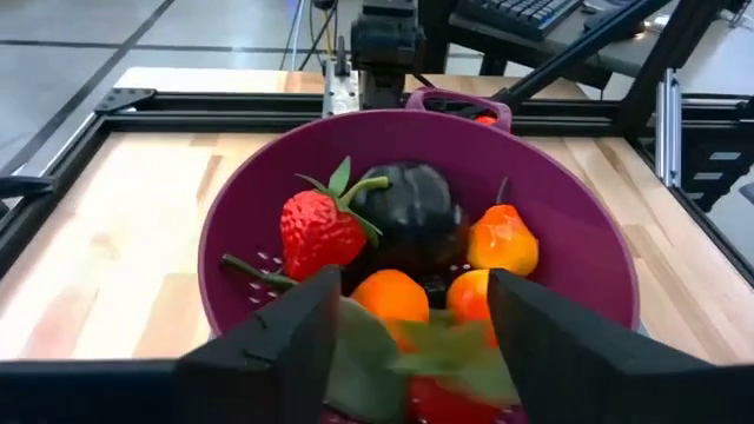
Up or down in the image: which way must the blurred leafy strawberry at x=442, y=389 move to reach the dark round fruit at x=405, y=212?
Up.
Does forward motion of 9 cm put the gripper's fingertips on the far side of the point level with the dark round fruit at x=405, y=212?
Yes.
